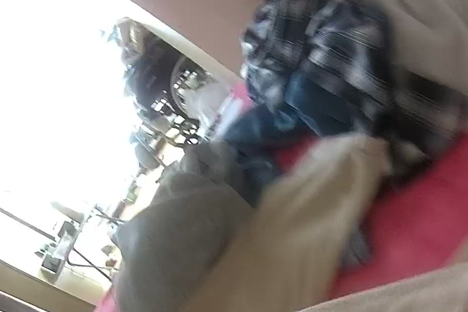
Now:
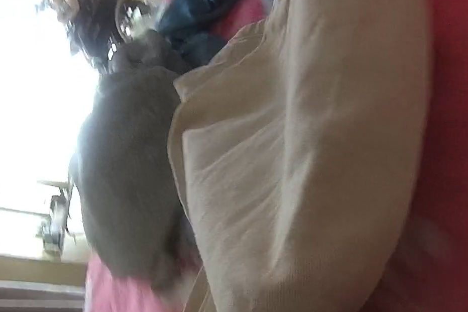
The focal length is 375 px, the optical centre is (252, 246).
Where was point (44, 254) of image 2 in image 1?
[39, 273]
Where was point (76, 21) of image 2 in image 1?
[136, 65]
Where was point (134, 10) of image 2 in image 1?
[191, 73]
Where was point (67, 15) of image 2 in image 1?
[130, 57]
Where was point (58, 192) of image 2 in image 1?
[69, 221]
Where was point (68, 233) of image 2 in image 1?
[68, 262]
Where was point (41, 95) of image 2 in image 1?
[81, 122]
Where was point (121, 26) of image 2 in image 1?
[175, 84]
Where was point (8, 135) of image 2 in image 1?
[38, 148]
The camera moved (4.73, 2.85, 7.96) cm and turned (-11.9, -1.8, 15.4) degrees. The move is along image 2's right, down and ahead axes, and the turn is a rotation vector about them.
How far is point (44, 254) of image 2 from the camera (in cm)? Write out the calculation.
Match in image 1: (39, 273)
Lens distortion: too large to triangulate
Depth ~ 190.6 cm
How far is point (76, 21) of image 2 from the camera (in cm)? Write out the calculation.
Match in image 1: (136, 65)
Lens distortion: too large to triangulate
Depth ~ 155.8 cm
